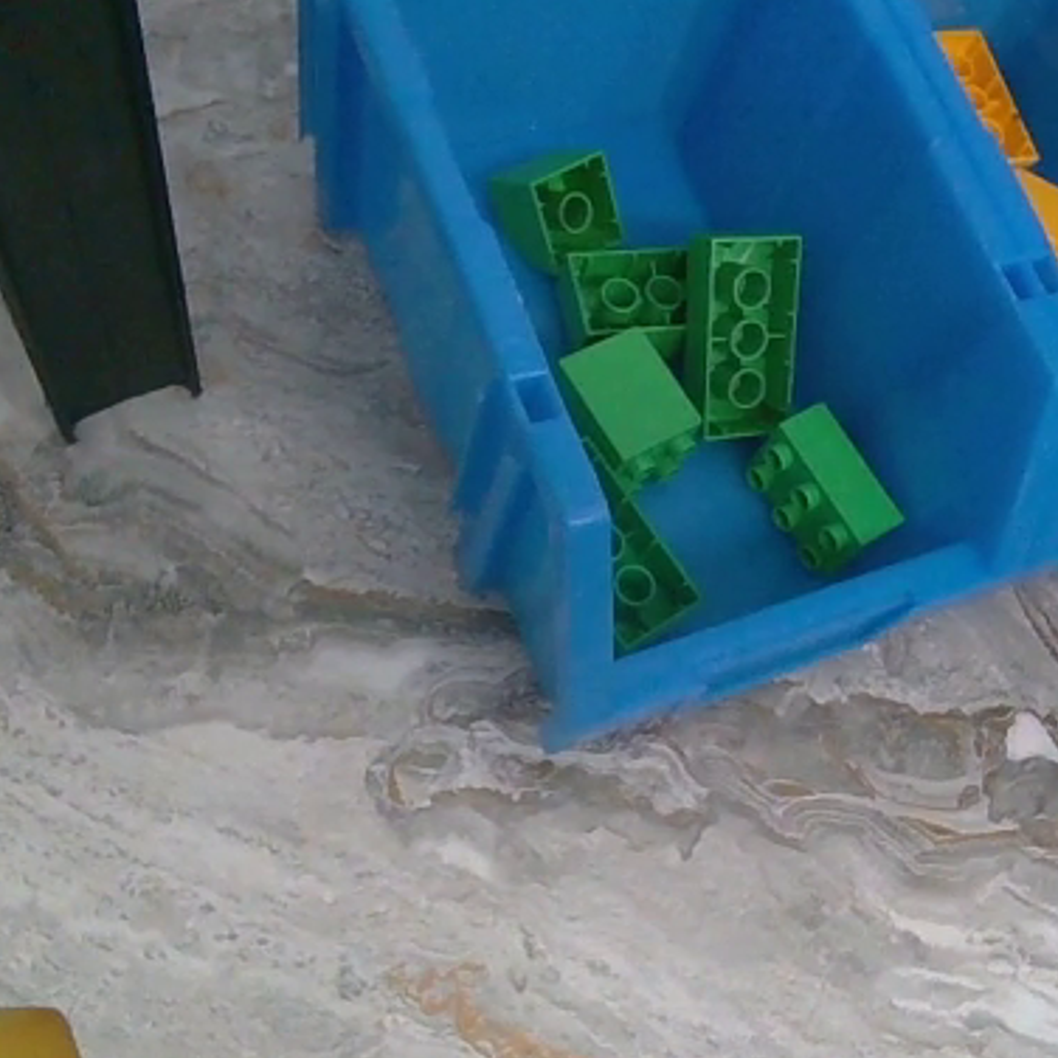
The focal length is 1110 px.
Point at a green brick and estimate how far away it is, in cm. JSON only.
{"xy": [828, 502], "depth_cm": 35.4}
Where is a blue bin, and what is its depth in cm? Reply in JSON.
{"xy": [752, 102], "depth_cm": 37.5}
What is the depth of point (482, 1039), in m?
0.312
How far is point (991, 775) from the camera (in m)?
0.378
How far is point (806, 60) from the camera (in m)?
0.345
